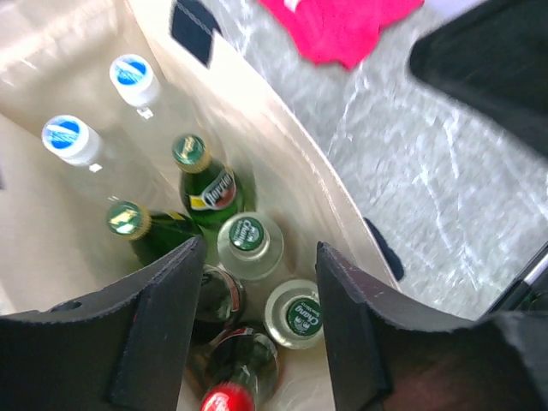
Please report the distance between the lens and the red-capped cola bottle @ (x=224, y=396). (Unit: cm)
16.4
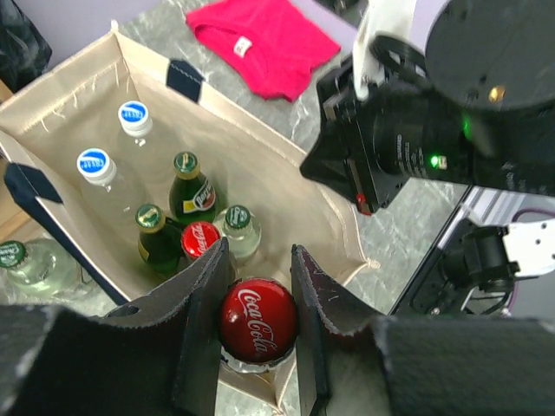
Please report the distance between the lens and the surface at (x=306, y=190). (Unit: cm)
33.7
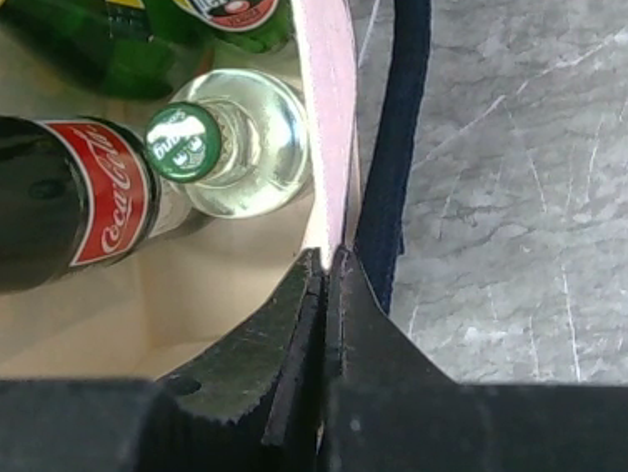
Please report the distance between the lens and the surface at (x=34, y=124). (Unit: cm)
22.4
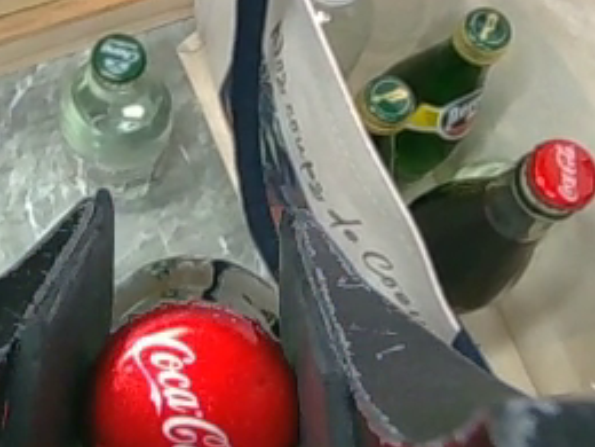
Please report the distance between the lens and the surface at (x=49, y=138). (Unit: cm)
59.2
